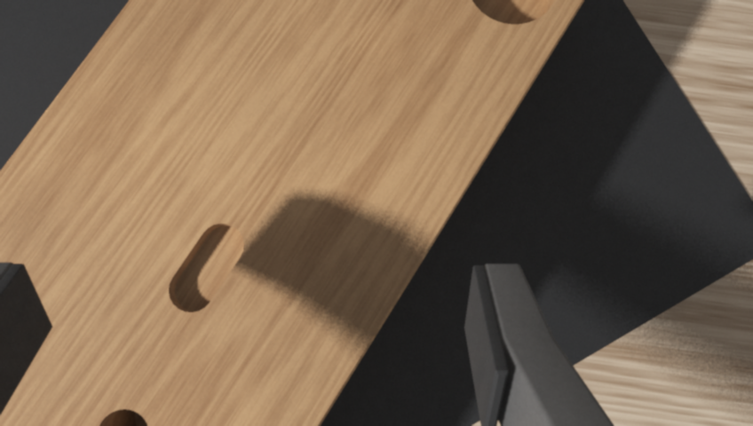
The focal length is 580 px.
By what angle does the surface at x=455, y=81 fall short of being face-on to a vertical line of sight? 0°
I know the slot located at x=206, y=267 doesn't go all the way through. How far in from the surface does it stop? 5 mm
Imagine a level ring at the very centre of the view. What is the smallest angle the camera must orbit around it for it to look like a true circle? 8°
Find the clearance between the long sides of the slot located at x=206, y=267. 11 mm
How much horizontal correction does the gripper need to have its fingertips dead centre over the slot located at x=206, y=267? 20 mm
